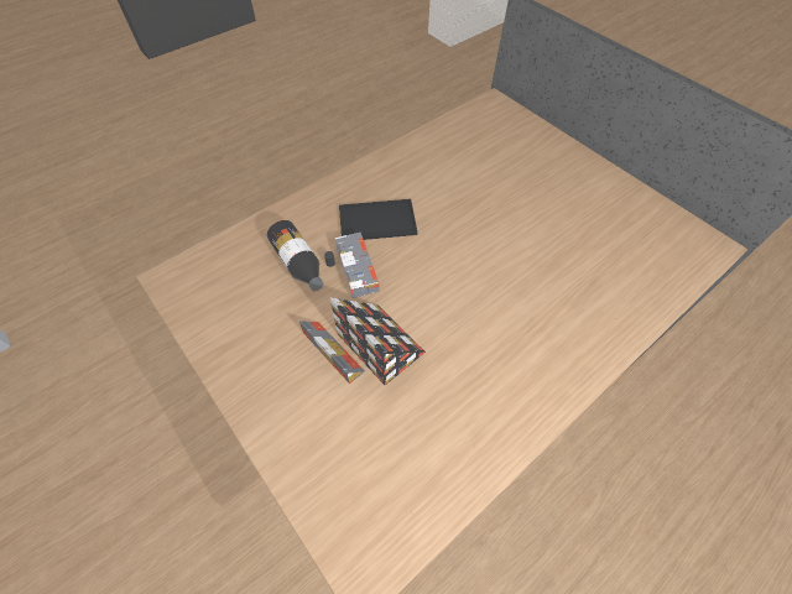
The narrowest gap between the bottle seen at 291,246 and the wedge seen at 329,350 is 2.7 inches.
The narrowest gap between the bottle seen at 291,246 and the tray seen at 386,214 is 3.3 inches.
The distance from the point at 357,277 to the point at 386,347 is 9.1 inches.
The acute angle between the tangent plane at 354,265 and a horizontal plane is 0°.
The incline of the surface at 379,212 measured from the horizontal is 0°.
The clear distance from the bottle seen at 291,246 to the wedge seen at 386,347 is 4.0 inches.
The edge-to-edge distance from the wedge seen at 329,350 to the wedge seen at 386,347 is 0.4 inches.
